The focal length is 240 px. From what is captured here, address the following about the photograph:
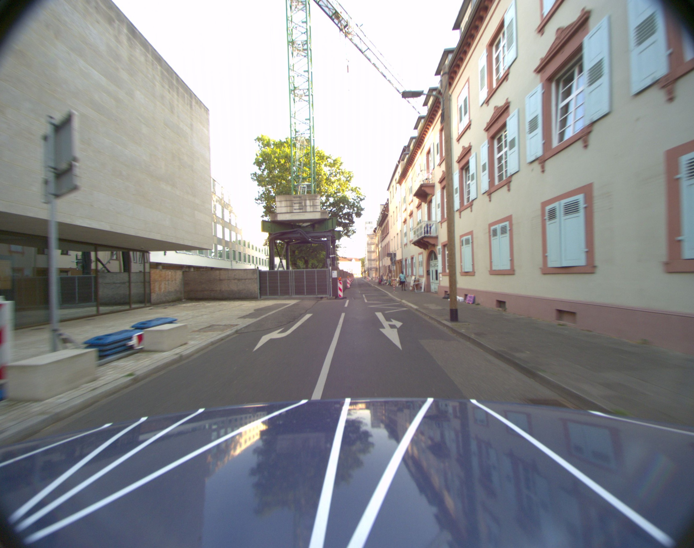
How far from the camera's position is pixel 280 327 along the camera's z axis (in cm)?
802

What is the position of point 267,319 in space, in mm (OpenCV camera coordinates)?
(-3126, 1674, 9449)

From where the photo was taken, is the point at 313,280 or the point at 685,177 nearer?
the point at 685,177

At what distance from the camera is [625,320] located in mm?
4626

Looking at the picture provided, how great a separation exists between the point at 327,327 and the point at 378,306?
18.0 ft

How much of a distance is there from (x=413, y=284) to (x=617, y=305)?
16.4 metres

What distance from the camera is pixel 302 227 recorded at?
23.3 metres

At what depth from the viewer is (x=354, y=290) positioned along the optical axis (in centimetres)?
2559

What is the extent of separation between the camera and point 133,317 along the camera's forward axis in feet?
34.0

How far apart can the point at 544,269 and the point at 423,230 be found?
905cm

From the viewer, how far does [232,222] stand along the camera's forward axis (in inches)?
1688

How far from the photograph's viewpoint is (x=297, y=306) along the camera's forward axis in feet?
44.1

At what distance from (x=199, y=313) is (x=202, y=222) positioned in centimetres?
452

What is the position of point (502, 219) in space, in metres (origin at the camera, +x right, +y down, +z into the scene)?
(5.33, -1.97, 8.44)

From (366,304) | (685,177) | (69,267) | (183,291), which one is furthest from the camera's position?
(69,267)

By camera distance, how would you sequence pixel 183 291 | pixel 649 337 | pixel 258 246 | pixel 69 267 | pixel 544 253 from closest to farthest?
pixel 649 337
pixel 544 253
pixel 183 291
pixel 69 267
pixel 258 246

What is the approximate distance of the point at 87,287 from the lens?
50.0 feet

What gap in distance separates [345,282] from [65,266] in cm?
2998

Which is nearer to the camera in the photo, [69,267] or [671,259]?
[671,259]

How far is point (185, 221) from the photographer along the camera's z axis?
36.2 ft

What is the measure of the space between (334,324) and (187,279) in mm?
13086

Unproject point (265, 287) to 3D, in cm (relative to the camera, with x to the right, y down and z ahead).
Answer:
(-556, 72, 1641)

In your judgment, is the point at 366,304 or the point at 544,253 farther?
the point at 366,304
